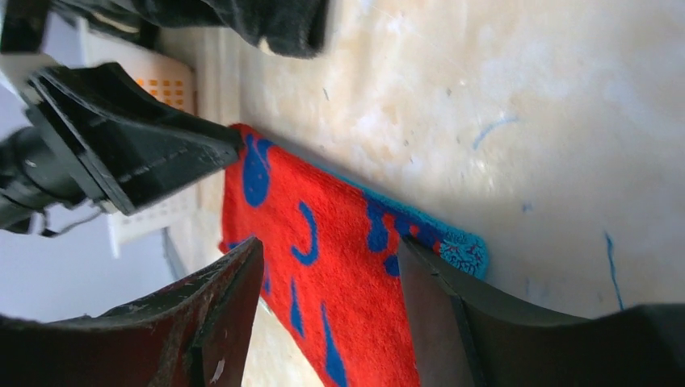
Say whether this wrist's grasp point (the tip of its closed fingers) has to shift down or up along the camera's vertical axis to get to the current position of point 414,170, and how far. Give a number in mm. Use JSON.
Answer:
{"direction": "up", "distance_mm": 31}

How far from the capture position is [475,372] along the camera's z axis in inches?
2.78

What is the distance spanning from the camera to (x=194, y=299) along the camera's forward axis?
0.267 feet

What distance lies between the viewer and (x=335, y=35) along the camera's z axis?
0.175 meters

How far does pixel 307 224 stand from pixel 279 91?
9.4cm

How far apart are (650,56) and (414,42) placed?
0.075m

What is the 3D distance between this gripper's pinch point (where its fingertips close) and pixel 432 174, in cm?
5.0

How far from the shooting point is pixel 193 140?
0.239m

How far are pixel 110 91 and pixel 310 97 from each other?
16.4 cm

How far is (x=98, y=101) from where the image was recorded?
21.6cm

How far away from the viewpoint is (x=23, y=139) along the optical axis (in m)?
0.228

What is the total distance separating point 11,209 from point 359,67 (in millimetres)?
266

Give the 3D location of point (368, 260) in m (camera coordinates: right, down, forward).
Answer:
(0.012, 0.030, 0.164)

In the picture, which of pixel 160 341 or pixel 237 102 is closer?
pixel 160 341

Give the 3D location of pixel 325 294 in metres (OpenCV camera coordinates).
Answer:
(-0.010, 0.055, 0.195)

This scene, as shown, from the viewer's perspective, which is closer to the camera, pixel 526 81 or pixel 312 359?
pixel 526 81

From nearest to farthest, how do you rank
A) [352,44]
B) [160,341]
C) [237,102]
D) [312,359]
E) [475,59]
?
[160,341] < [475,59] < [352,44] < [312,359] < [237,102]

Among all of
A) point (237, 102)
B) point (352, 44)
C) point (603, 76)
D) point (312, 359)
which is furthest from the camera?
point (237, 102)

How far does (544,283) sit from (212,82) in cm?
33.9

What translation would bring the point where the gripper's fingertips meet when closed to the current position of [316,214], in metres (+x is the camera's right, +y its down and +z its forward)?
(-0.011, -0.010, 0.045)

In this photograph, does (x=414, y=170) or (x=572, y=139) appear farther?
(x=414, y=170)

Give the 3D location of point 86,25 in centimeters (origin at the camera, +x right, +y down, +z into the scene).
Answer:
(-25.4, -16.9, 34.2)

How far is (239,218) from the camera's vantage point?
28.8 centimetres

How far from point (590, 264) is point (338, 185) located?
0.112 metres

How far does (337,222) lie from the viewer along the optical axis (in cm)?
18.0

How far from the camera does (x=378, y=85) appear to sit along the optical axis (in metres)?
0.155

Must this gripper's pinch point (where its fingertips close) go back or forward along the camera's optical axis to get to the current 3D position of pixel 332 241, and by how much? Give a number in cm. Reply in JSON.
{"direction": "forward", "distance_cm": 3.6}
